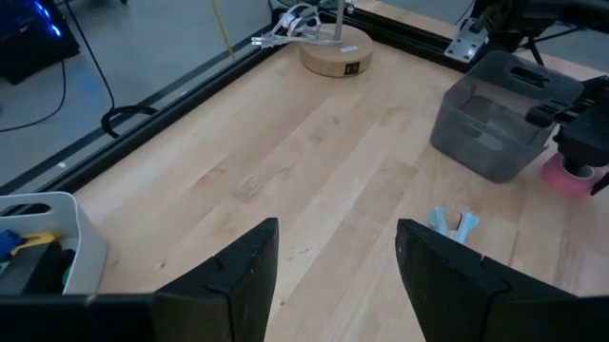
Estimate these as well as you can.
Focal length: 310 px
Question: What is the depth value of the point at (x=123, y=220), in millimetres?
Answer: 368

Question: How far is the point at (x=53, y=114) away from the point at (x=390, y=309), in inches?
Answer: 84.2

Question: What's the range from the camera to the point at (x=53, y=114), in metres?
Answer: 1.735

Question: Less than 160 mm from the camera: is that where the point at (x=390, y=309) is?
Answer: no

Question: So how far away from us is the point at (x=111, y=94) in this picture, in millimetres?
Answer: 1860

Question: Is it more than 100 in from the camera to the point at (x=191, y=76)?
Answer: no

